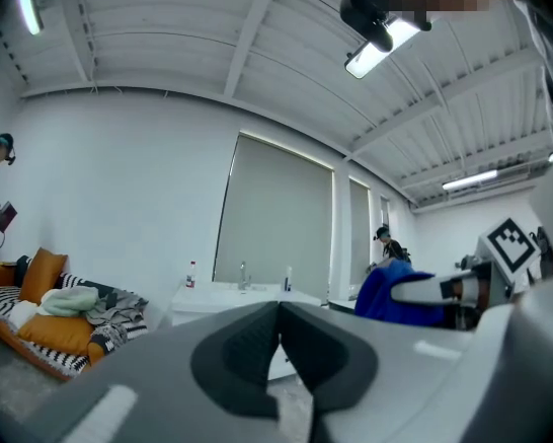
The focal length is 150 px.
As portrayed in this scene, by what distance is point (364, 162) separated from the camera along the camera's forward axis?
2273mm

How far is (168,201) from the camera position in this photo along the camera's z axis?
1.183 m

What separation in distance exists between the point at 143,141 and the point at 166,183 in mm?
562

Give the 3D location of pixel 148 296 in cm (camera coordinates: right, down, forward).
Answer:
(-106.9, 62.3, 96.3)

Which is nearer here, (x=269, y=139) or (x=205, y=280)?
(x=205, y=280)

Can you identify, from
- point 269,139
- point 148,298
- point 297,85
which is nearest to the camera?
point 148,298

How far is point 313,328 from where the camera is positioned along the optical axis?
0.223 feet

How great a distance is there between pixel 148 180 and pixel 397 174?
13.365 feet

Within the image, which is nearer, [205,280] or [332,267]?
[205,280]

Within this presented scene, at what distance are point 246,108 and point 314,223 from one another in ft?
5.447

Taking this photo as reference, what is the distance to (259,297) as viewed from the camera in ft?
3.542

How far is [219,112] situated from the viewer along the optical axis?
1.532 meters

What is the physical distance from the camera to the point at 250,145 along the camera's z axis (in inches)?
70.55

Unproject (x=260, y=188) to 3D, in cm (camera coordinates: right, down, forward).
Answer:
(-18.2, -39.2, 174.8)

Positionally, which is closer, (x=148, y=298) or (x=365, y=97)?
(x=148, y=298)

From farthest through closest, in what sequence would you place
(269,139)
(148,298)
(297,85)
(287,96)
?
1. (269,139)
2. (287,96)
3. (297,85)
4. (148,298)

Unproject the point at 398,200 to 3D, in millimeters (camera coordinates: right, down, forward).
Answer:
(2914, -521, 3075)

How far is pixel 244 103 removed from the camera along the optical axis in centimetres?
146.4

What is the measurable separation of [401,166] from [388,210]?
1041mm

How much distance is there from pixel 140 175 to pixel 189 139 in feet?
2.013

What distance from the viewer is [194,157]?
134.9 cm

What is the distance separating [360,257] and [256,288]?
1.873 meters

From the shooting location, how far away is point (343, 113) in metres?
1.642
